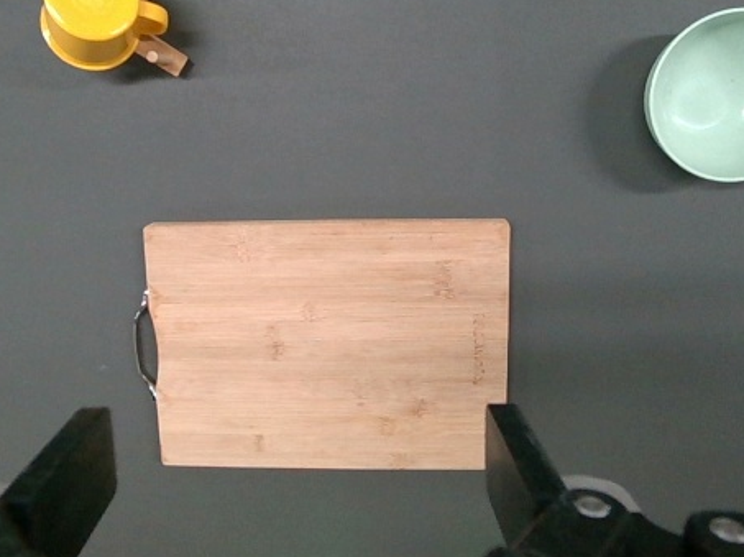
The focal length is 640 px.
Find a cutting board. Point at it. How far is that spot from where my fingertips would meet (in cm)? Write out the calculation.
Where the fingertips would meet: at (301, 446), depth ≈ 16.4 cm
Cutting board: at (324, 342), depth ≈ 58.7 cm
Ahead = object depth - fingertip depth = 58.7 - 16.4 = 42.3 cm
Right of the fingertips ≈ -0.6 cm
Down from the fingertips ≈ 6.4 cm
Straight-line distance = √(ahead² + right² + down²) = √(42.3² + (-0.6)² + 6.4²) = 42.8 cm
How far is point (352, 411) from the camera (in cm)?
59.7
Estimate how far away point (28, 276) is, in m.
0.606
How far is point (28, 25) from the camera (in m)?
0.569
